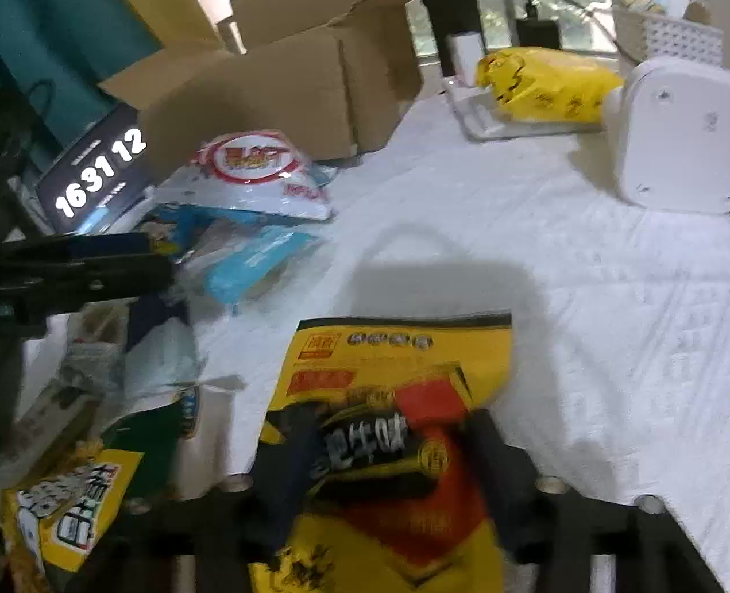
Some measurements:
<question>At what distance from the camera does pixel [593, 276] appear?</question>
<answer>14.2 cm.</answer>
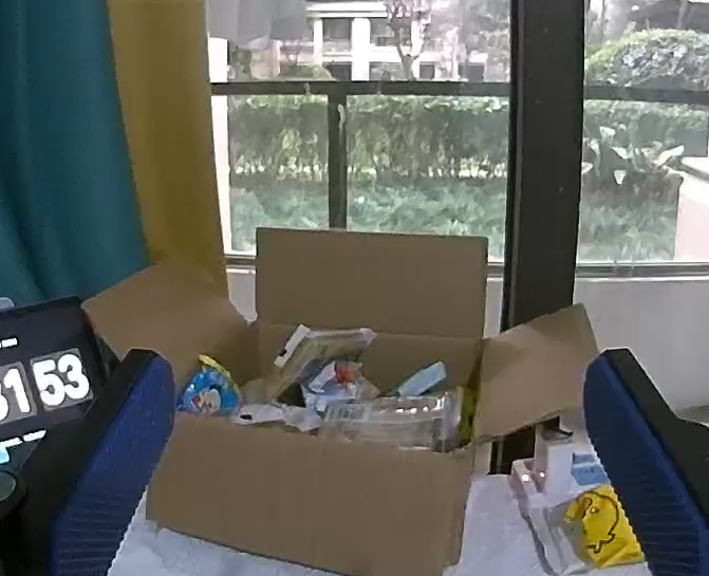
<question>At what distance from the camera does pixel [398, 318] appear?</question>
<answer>71.4 cm.</answer>
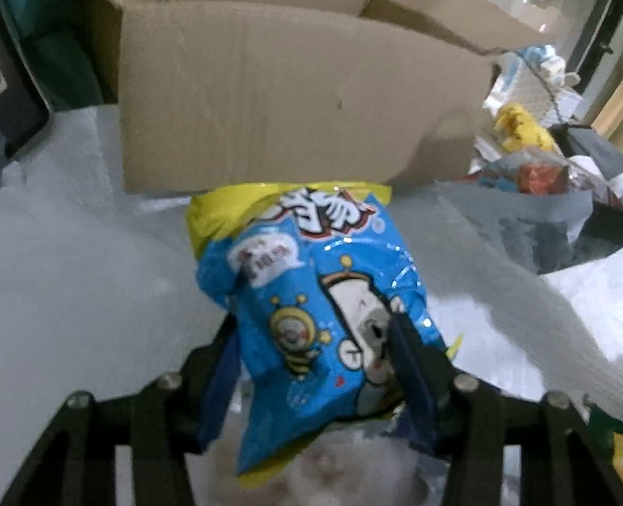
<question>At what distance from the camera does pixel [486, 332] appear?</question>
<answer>19.6 cm.</answer>
